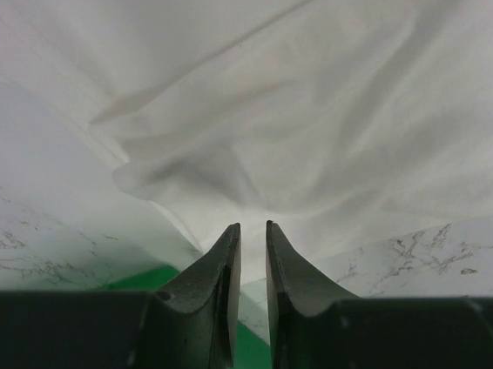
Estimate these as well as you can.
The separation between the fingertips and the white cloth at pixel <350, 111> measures 2.5 inches.
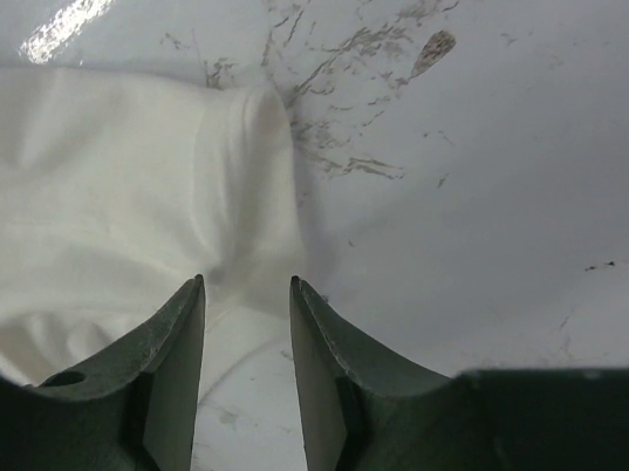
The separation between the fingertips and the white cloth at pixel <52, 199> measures 3.2 inches.
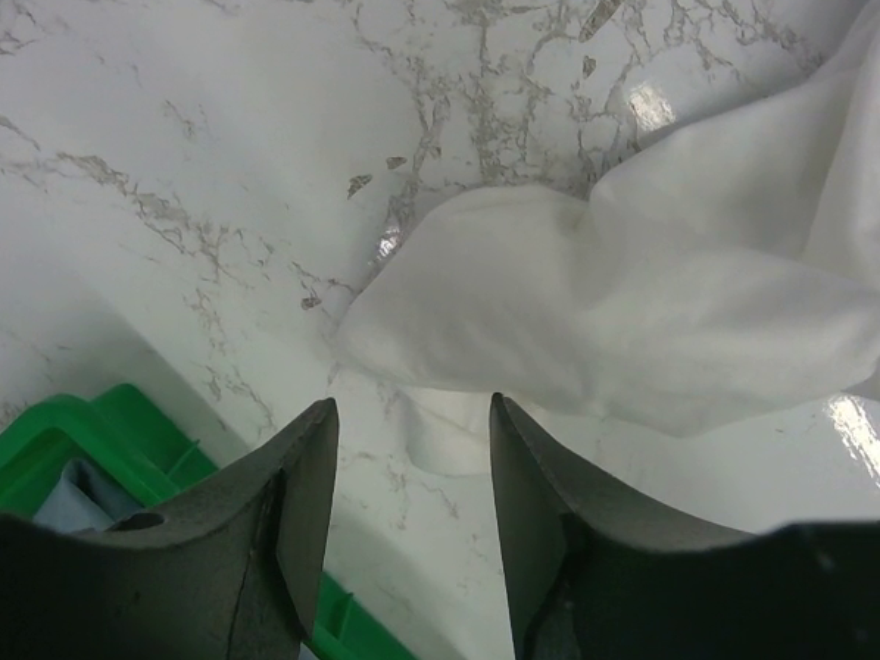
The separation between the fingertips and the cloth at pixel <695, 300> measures 3.7 inches.
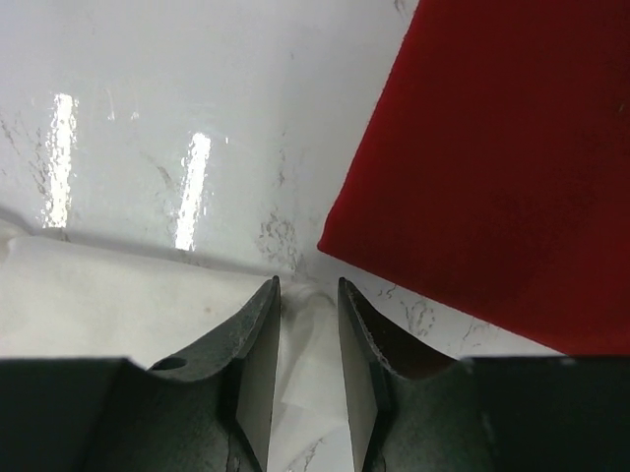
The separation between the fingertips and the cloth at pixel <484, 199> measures 2.8 inches.
